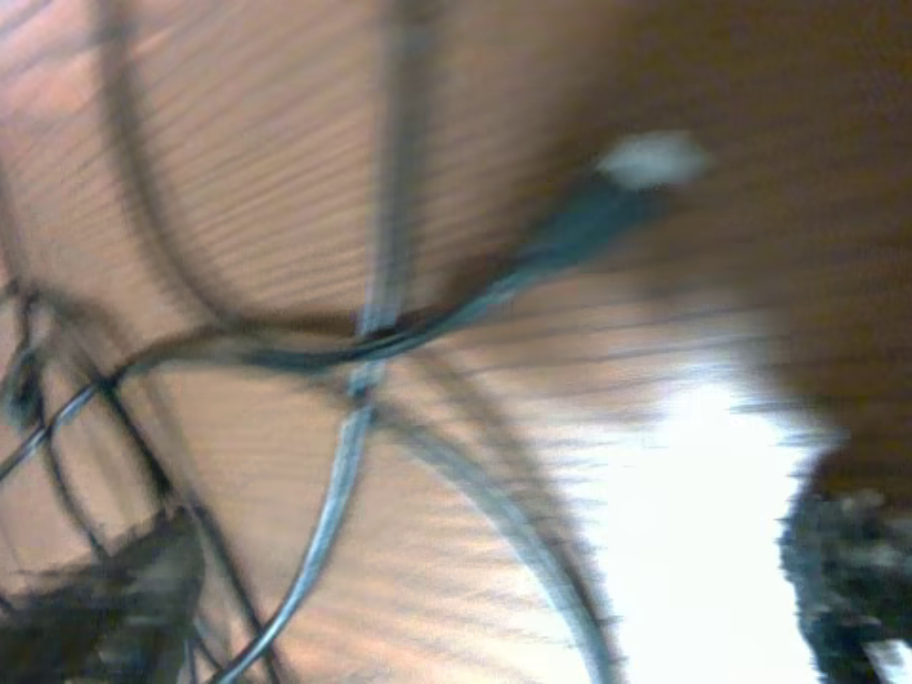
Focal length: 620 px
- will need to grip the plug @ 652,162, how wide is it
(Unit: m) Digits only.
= 0.011
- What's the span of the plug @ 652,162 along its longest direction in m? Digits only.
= 0.031
